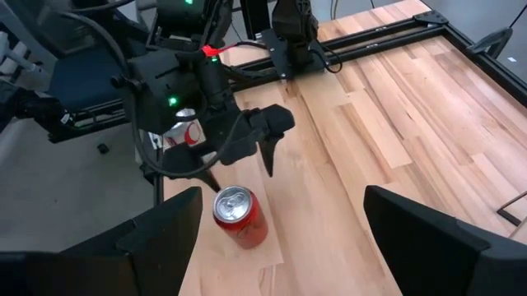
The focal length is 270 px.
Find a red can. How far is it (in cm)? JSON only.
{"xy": [239, 215], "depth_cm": 34.6}
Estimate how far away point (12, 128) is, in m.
2.038
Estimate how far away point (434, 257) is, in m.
0.070
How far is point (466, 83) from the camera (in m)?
0.564
